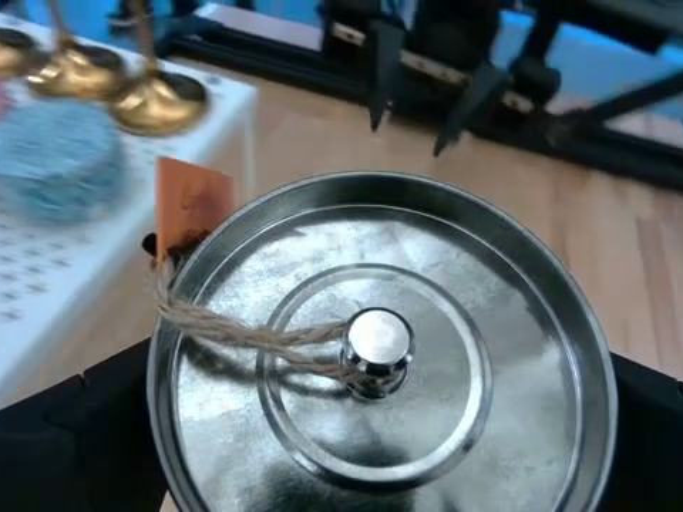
<question>Depth reading at the tin located at (x=377, y=349) in centimetres? Digits only.</question>
<answer>7.6</answer>
